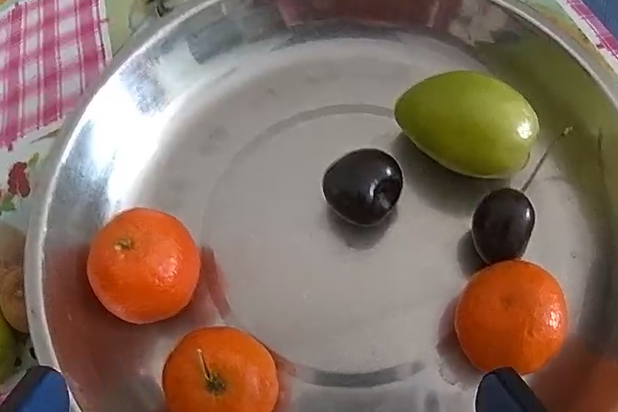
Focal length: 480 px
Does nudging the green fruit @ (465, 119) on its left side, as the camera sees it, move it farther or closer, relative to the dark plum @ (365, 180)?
farther
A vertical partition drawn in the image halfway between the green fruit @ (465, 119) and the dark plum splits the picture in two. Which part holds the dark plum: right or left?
left
